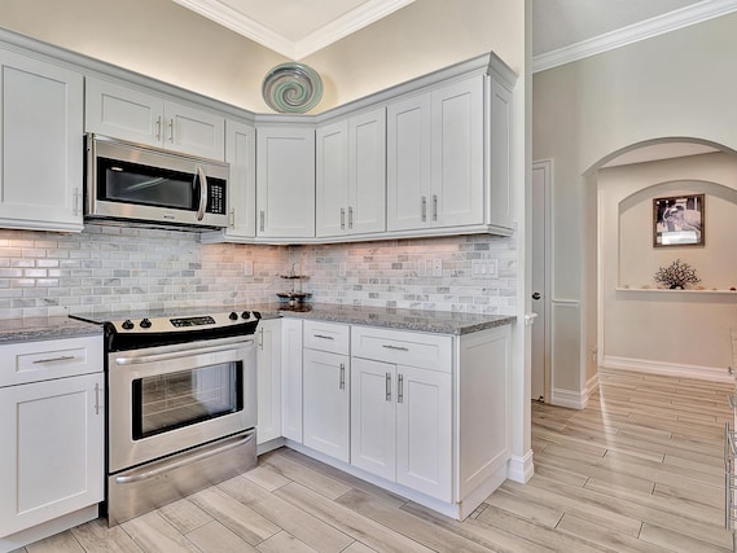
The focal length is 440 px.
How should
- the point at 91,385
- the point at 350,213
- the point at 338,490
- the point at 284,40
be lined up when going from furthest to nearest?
the point at 284,40, the point at 350,213, the point at 338,490, the point at 91,385

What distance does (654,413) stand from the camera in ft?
12.2

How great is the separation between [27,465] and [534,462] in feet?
8.73

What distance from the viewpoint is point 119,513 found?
6.98 feet

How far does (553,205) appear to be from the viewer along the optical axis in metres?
3.99

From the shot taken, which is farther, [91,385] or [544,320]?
[544,320]

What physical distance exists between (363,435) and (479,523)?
0.72 meters

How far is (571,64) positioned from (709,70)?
1009mm

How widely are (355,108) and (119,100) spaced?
1.40 meters

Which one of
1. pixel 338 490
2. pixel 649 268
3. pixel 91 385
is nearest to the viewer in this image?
pixel 91 385

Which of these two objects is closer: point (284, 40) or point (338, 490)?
point (338, 490)

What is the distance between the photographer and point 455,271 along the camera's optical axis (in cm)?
286

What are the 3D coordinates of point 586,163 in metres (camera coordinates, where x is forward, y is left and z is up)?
(3.74, -1.83, 0.95)

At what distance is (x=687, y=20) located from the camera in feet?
10.5

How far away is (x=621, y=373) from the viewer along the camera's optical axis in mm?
5176

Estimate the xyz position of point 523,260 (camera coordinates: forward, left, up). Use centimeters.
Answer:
(258, -90, 9)

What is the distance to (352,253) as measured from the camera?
11.3 feet

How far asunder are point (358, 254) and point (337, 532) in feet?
6.30

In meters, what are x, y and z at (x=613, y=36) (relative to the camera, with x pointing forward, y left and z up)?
(3.52, -1.94, 1.90)

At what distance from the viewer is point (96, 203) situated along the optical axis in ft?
7.63

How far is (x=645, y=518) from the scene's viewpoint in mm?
2154

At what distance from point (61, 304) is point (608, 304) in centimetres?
576

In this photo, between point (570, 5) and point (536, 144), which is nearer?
point (570, 5)
